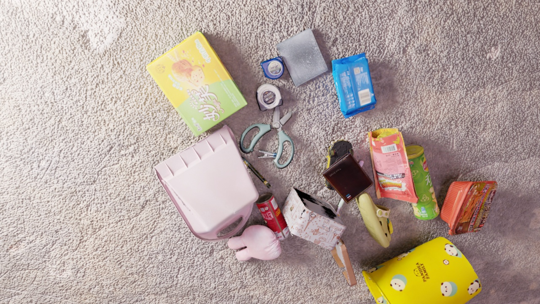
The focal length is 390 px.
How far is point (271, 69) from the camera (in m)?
0.974
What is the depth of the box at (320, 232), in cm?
105.7
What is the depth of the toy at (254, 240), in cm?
109.8
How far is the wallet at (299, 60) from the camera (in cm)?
99.1
